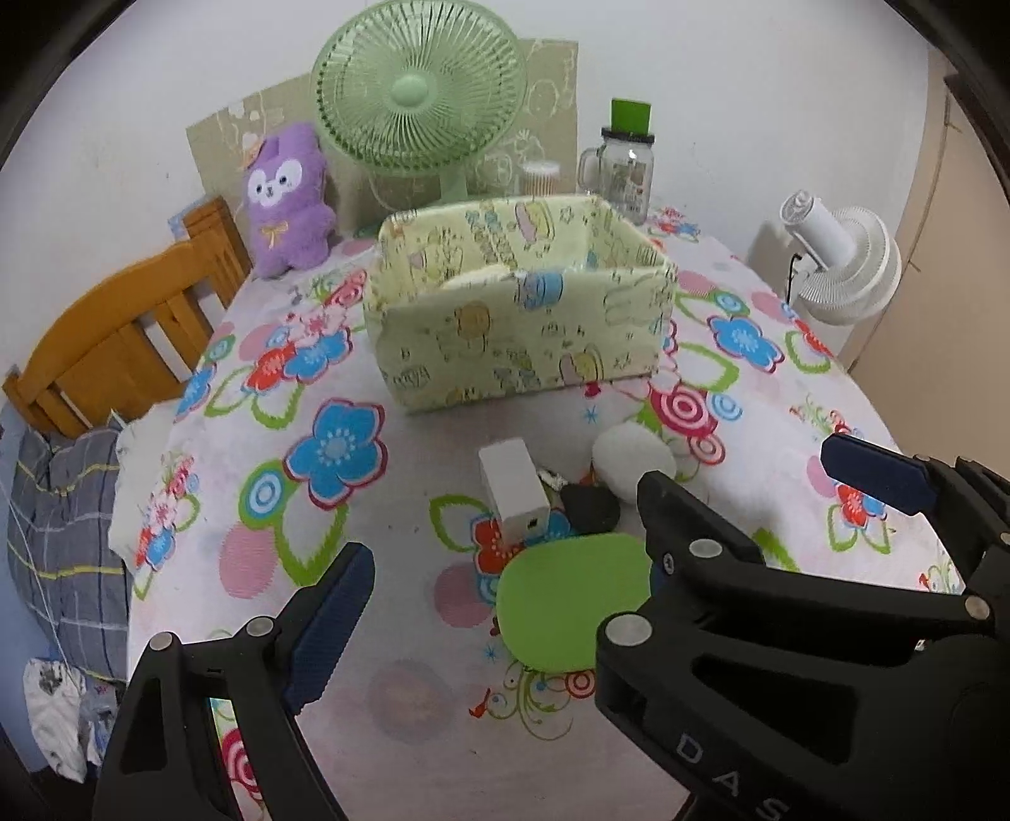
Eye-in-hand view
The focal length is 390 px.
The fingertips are 8.5 cm off the table.
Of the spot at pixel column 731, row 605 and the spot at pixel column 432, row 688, the spot at pixel column 731, row 605 is higher.
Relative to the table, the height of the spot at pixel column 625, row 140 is 12.9 cm.
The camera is 21.1 cm above the table.
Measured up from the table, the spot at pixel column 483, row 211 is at 8.9 cm.
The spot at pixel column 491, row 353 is 5.0 cm above the table.
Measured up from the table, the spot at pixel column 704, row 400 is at 0.0 cm.
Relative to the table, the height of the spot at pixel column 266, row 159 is 17.0 cm.
